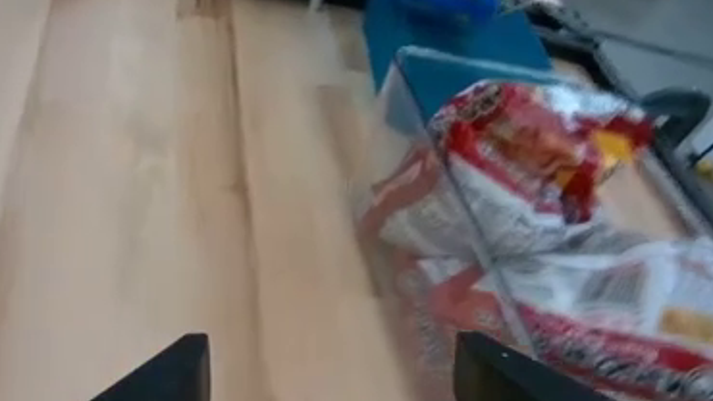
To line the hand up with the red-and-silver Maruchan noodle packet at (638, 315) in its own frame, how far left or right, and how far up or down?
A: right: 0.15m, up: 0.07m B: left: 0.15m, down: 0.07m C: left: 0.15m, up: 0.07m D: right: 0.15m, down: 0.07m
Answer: D
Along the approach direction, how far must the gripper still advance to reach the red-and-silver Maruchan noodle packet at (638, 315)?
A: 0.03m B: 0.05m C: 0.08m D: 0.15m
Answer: D
